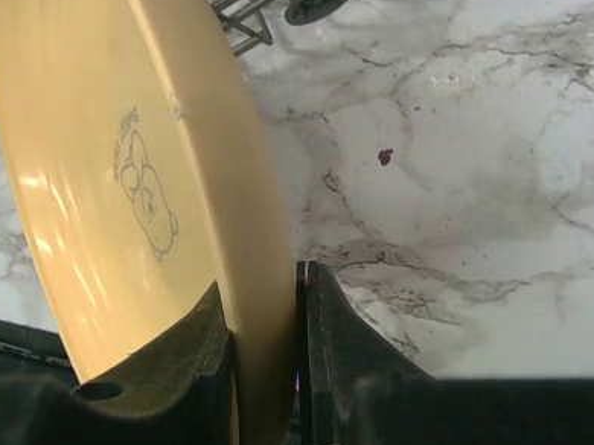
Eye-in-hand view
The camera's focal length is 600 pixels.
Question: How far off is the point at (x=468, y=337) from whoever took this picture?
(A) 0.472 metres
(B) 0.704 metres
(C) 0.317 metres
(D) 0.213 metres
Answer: (C)

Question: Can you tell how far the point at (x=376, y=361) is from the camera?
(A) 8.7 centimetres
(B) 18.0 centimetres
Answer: (A)

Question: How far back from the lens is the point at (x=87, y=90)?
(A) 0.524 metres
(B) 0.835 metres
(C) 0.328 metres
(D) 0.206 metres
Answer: (D)

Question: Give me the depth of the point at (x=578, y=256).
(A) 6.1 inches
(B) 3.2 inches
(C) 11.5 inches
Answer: (C)

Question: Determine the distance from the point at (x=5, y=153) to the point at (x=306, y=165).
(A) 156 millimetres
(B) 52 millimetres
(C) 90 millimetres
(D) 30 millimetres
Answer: (A)

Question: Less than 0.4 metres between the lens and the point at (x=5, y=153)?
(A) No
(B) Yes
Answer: (B)

